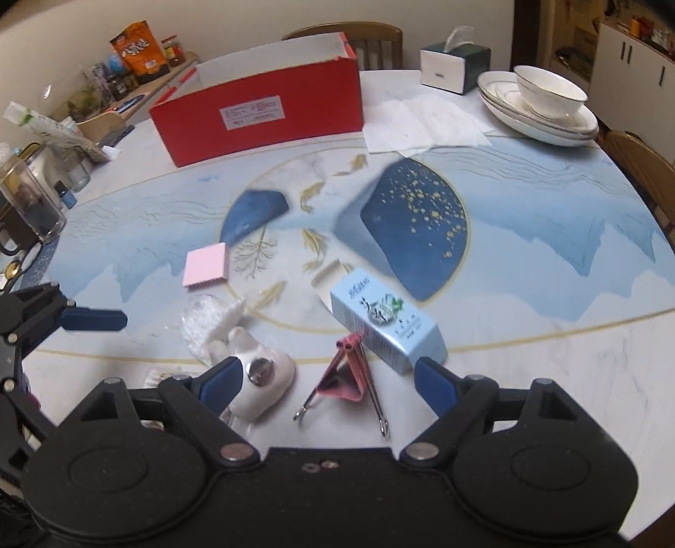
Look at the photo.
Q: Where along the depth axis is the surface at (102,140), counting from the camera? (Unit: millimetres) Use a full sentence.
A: The depth of the surface at (102,140) is 593mm.
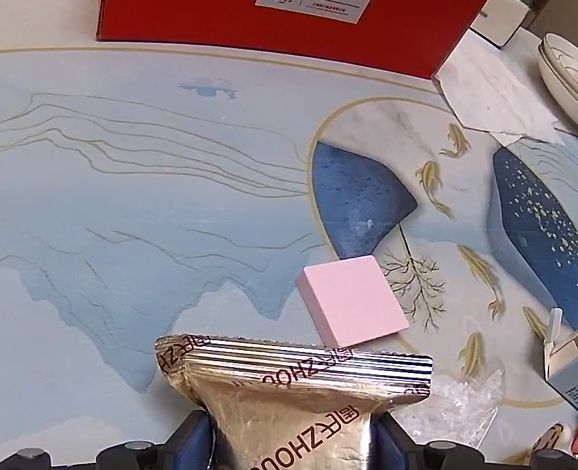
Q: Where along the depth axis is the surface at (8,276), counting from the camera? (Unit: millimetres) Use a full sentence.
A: The depth of the surface at (8,276) is 185mm.
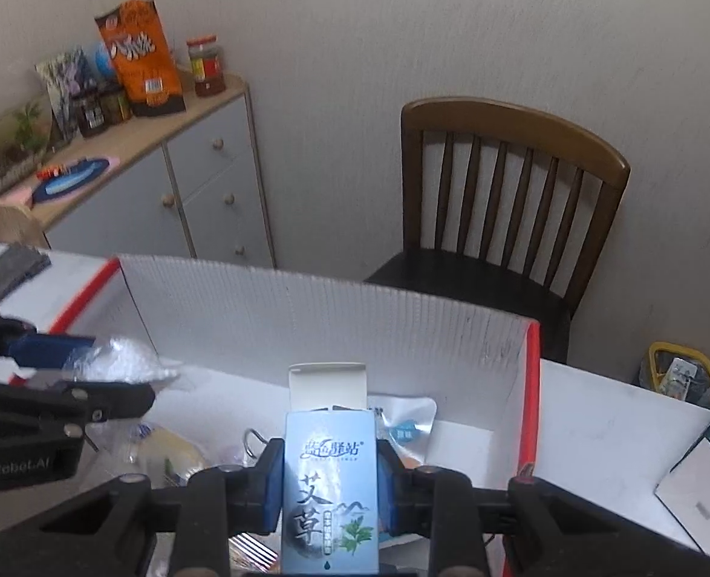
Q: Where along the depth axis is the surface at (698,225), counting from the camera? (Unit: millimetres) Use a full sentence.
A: The depth of the surface at (698,225) is 774mm.
